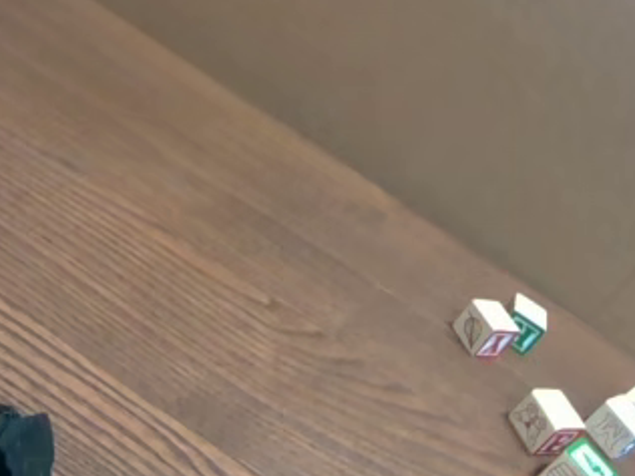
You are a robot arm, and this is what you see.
I need the actual distance from the surface at [559, 9] to the surface at [43, 155], not the on-screen one.
1: 42 centimetres
2: 27 centimetres
3: 17 centimetres
4: 66 centimetres
1
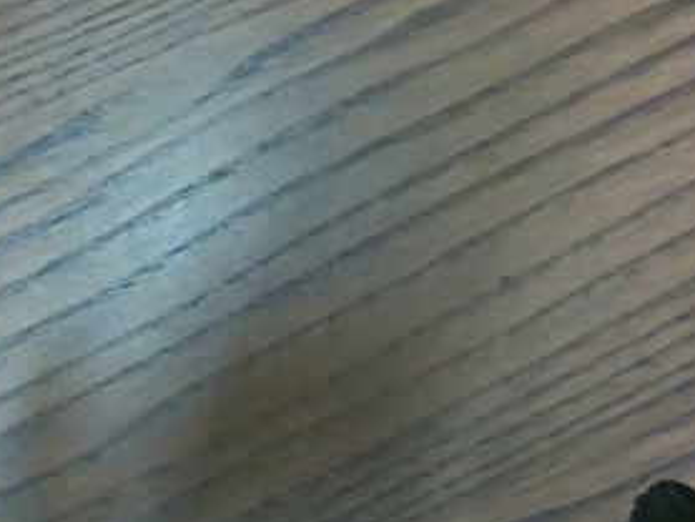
I need the actual distance from the surface at [6, 86] to the surface at [442, 81], not the on-screen one.
1: 6 centimetres
2: 10 centimetres
2
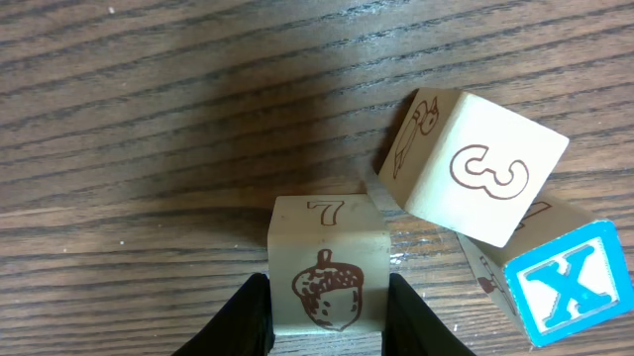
I need the actual distance from the surface at [443, 173] to the surface at [70, 258], not the on-screen one.
1: 62 centimetres
2: 12 centimetres
3: 21 centimetres
4: 36 centimetres
2
